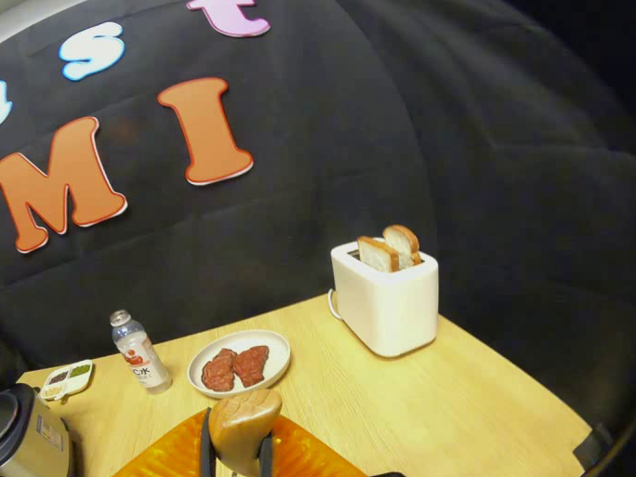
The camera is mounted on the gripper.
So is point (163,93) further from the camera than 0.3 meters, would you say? yes
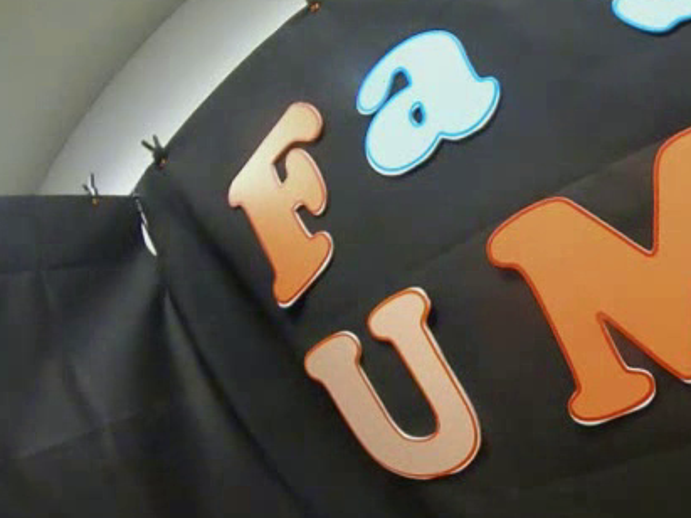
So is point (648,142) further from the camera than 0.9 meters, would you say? no
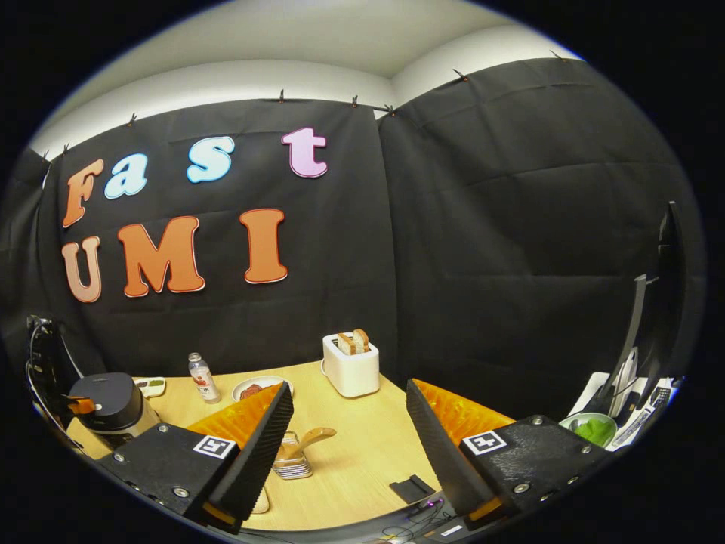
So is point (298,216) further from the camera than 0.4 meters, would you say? yes
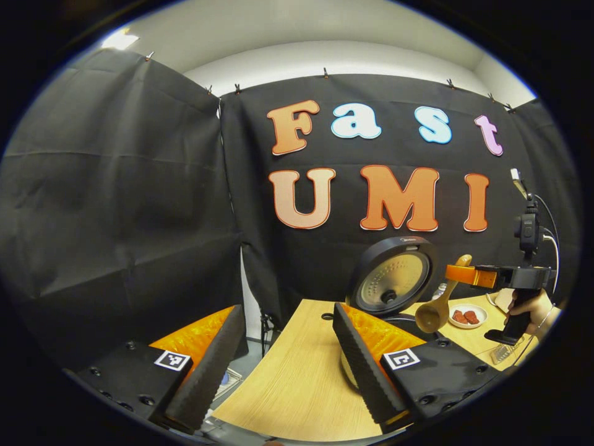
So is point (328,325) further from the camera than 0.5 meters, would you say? yes
